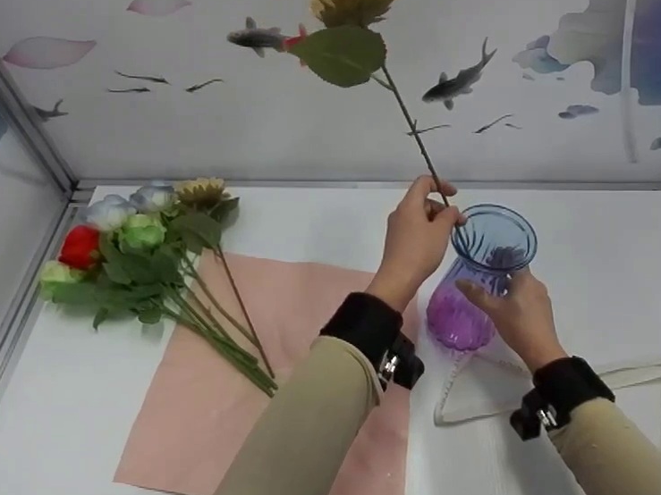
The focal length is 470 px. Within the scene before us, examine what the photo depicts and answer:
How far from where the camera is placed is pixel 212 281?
2.564 ft

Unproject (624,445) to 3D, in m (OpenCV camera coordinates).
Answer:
(0.256, 0.173, 0.399)

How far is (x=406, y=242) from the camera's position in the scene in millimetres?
466

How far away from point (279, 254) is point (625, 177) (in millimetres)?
689

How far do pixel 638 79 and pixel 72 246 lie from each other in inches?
36.55

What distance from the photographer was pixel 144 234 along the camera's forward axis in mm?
776

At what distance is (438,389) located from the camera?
656 mm

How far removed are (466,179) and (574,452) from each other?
2.065 feet

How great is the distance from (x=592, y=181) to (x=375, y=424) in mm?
658

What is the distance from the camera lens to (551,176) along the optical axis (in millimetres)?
934

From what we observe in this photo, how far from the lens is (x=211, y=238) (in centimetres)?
81.4

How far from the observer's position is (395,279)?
444 millimetres

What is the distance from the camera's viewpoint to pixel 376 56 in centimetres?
46.5

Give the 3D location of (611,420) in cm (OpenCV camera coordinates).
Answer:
(25.9, 15.9, 42.3)

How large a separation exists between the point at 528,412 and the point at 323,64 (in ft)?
1.378

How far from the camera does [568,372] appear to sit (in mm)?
468

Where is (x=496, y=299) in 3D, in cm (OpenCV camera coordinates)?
(19.8, 6.2, 55.4)
